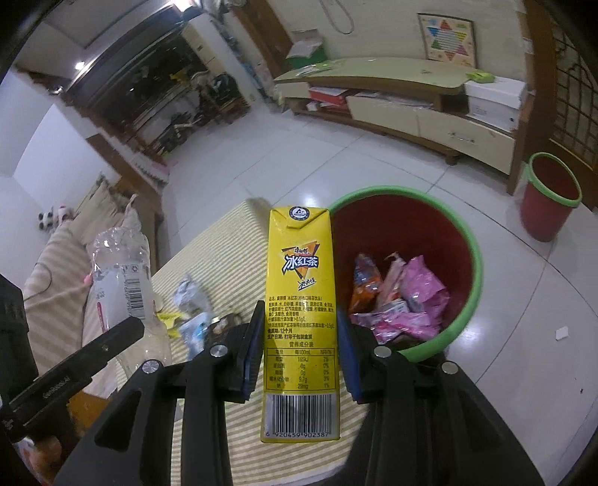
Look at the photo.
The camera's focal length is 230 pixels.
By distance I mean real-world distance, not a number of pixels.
Operator: Now find how far point x=439, y=193 is from point x=483, y=258. Roughly is fine.
Robot: Approximately 34 centimetres.
Operator: Measure point x=449, y=332 to point x=334, y=82, straight line. Roughly is fine.
Robot: Approximately 138 centimetres.
Operator: How far from the camera would you say point x=271, y=169 is? Roughly is fine.
Robot: Approximately 144 centimetres.
Operator: What is the depth value of point x=334, y=82? Roughly is fine.
Robot: Approximately 106 centimetres.
Operator: What depth would a depth sensor at the camera report for point x=439, y=193? Roughly is fine.
Robot: Approximately 81 centimetres.
